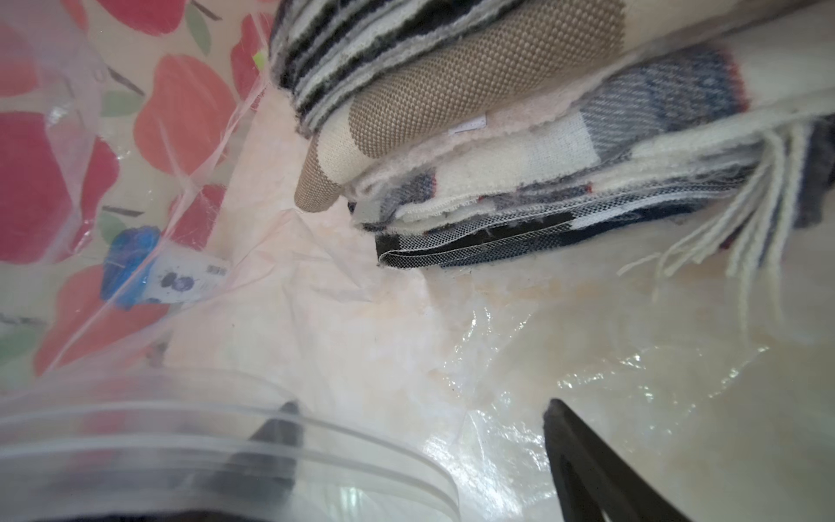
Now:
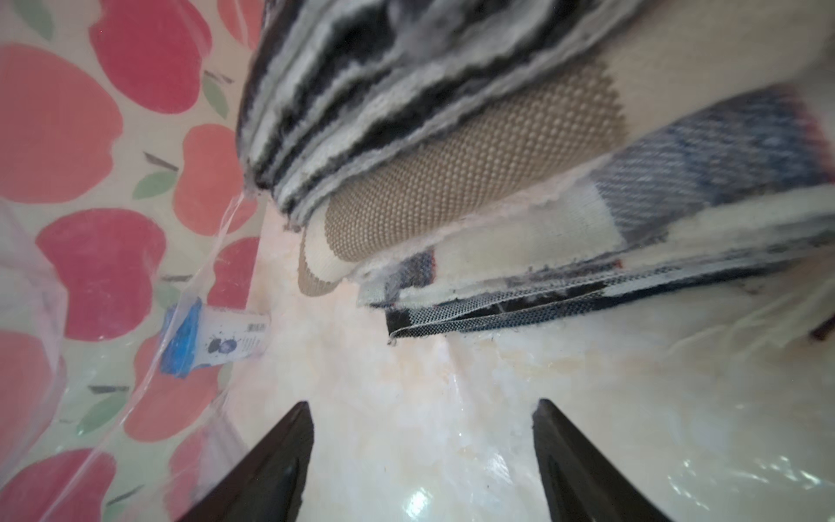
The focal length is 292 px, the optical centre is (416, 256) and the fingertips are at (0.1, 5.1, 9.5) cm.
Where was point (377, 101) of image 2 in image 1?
out of view
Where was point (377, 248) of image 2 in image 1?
[400, 137]
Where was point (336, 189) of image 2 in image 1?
[365, 84]
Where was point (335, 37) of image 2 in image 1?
out of view
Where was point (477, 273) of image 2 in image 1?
[476, 187]
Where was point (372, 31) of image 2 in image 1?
out of view
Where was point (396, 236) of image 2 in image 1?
[422, 121]
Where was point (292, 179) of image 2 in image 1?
[327, 65]
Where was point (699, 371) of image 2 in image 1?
[636, 289]
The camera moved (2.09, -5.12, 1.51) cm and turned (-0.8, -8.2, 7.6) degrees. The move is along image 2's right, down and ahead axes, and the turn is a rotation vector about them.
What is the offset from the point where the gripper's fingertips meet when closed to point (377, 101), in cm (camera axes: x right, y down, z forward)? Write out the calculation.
In image 1: out of view, so can't triangulate
Estimated depth ~ 8.2 cm
Right of the camera ~ -1.1 cm
Down from the camera ~ -4.1 cm
Offset = (right, down, depth) - fingertips = (-1.1, -4.1, 8.2) - (0.1, 5.1, 9.5) = (-1.2, -9.2, -1.3) cm
Would closing now pinch that exact spot? no
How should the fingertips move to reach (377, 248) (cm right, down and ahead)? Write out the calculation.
In image 1: (400, 137)
Lens distortion: small
Corrected for the turn = (400, 137) rotated by (0.8, 8.2, -7.6) degrees = (426, 133)
Parallax in y = 133 - 248 = -115 px
Pixels from centre = 133 - 256 = -123 px
Depth = (focal length * move down - pixels from centre * move ahead) / parallax = (292 * (-5.12) - (-123) * 1.51) / (-115) = (-1495.04 - (-185.73)) / (-115) = -1309.31 / (-115) = 11.4 cm
Right of the camera = (x - centre x) * depth / focal length = (377 - 416) * 11.4 / 292 = -1.5 cm
Down from the camera = (y - centre y) * depth / focal length = (248 - 256) * 11.4 / 292 = -0.3 cm
Offset = (right, down, depth) - fingertips = (-1.5, -0.3, 11.4) - (0.1, 5.1, 9.5) = (-1.6, -5.4, 1.9) cm
Would closing now pinch that exact spot? no
